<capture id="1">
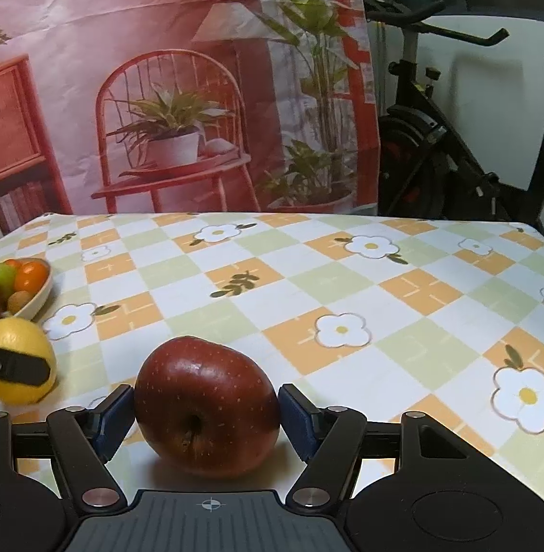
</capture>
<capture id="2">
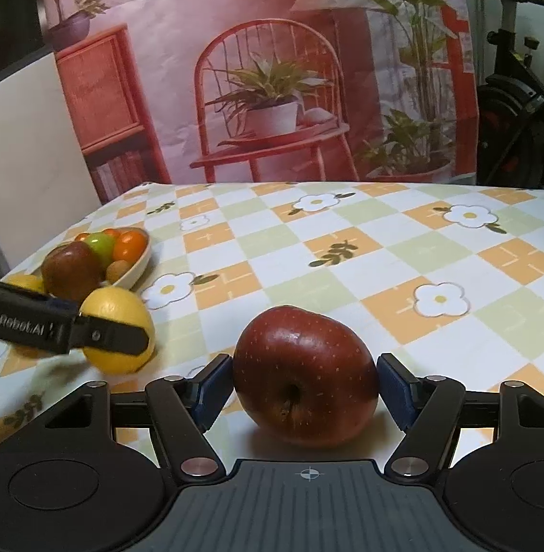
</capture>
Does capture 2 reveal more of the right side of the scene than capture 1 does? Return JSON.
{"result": "no"}

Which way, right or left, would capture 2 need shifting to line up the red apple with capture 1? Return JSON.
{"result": "left"}

